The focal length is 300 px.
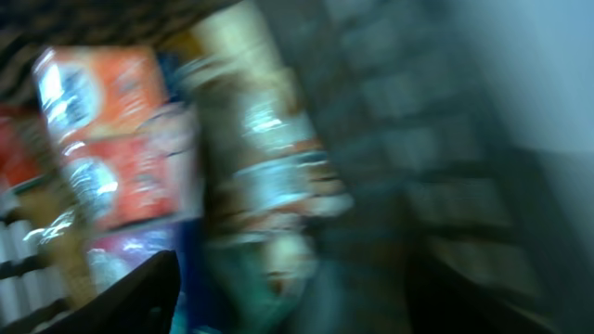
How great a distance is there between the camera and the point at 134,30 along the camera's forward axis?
0.368 m

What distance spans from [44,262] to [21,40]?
25.0 centimetres

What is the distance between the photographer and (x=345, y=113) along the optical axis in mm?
373

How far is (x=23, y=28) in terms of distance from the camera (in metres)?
0.333

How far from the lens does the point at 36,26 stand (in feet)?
1.108

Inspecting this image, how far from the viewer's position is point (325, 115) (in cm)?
38.1

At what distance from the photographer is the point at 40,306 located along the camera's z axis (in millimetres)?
224

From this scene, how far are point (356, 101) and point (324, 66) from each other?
0.065 m

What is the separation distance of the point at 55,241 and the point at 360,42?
1.225 feet

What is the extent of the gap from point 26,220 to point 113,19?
0.254m

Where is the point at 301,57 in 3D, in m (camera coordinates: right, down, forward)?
(0.009, -0.142, 0.397)

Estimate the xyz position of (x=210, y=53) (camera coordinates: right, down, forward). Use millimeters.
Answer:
(-106, -141, 378)

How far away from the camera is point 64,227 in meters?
0.254

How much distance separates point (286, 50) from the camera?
1.312 feet

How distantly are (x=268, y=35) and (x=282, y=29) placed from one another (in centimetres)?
2.2

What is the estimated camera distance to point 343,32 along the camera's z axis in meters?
0.381

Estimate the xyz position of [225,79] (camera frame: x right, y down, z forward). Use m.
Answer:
(-0.084, -0.106, 0.370)
